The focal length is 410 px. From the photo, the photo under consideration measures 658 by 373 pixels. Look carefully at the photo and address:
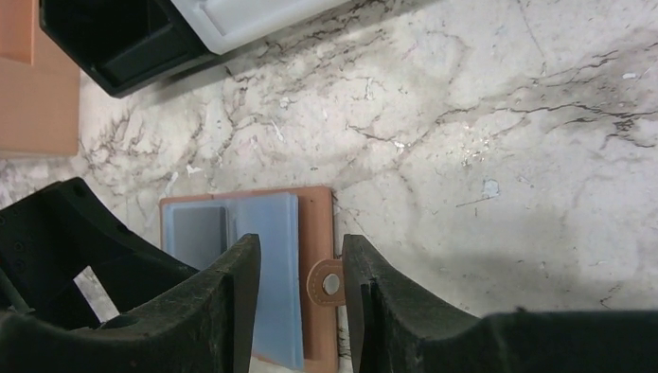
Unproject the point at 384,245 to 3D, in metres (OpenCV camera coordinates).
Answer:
(0.028, 0.030, 0.208)

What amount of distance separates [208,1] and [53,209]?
0.14 metres

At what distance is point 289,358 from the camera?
225 millimetres

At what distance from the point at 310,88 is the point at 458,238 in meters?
0.12

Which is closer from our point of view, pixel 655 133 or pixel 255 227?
pixel 655 133

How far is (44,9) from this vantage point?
27.0 cm

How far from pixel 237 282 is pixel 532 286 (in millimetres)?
126

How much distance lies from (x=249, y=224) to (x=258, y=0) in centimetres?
12.5

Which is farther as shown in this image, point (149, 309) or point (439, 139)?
point (439, 139)

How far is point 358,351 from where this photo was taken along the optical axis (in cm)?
11.4

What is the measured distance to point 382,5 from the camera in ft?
0.69

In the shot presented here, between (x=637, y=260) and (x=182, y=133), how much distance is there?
0.28m

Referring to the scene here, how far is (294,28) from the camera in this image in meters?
0.24

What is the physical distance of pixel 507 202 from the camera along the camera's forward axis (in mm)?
174

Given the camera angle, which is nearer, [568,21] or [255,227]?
[568,21]

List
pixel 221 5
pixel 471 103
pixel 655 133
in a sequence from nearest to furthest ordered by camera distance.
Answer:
pixel 655 133 < pixel 471 103 < pixel 221 5

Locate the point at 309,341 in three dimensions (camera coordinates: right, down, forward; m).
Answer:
(-0.011, 0.086, 0.227)

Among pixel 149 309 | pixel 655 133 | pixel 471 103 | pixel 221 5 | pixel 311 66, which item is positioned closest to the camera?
pixel 149 309

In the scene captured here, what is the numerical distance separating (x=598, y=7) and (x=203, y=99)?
0.24 meters

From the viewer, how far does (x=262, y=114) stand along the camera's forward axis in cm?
26.0

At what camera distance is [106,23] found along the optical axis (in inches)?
11.94

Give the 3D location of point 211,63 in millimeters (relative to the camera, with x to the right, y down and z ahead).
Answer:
(-83, -87, 290)

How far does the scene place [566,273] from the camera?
16.1 centimetres
